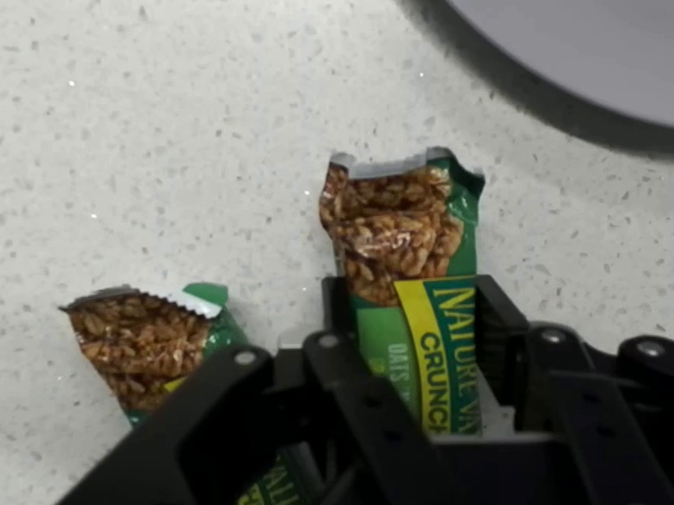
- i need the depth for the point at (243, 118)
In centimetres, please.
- Around 18.2 centimetres.
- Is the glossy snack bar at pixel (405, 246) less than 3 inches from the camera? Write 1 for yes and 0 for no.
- 0
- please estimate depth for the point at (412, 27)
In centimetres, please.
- I'd estimate 18.3 centimetres.
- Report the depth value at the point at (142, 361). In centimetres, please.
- Close to 16.1 centimetres.
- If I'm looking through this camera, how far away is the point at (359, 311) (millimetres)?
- Depth: 154 millimetres.
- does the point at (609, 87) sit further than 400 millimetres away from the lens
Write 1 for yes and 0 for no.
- 0
